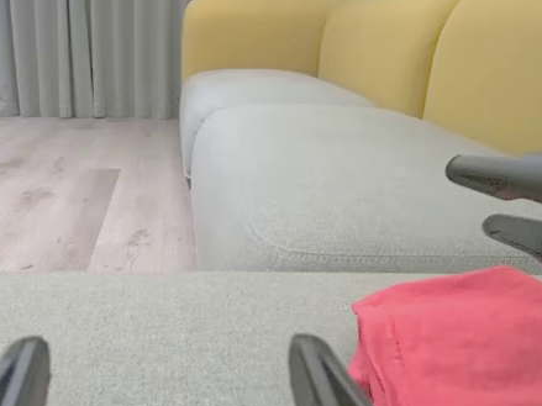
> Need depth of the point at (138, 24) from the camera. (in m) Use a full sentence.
In this image, the depth of the point at (138, 24) is roughly 3.63 m.
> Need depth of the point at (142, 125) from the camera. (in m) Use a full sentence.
In this image, the depth of the point at (142, 125) is roughly 3.48 m.
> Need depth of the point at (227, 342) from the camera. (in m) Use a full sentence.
In this image, the depth of the point at (227, 342) is roughly 0.35 m.
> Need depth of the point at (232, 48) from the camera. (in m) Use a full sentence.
In this image, the depth of the point at (232, 48) is roughly 2.87 m.
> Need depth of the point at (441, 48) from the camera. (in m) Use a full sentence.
In this image, the depth of the point at (441, 48) is roughly 1.69 m.
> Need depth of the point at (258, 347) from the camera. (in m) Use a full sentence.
In this image, the depth of the point at (258, 347) is roughly 0.35 m.
